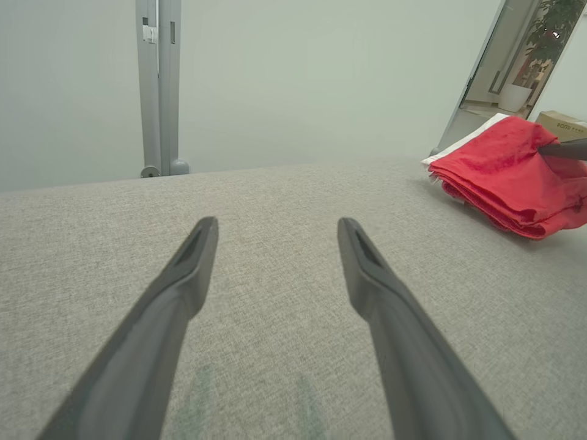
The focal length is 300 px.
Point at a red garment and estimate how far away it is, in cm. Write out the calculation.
Location: (541, 194)
Edge pixels: (471, 139), (576, 227)
Size in the image = sqrt((576 - 471)**2 + (227 - 139)**2) = 137 px
Physical size ~ 14.0 cm
Depth = focal length * physical size / size in the image = 300 * 14.0 / 137 = 30.7 cm
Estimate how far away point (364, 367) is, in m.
0.16
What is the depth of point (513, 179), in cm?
31.8
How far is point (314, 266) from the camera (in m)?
0.22
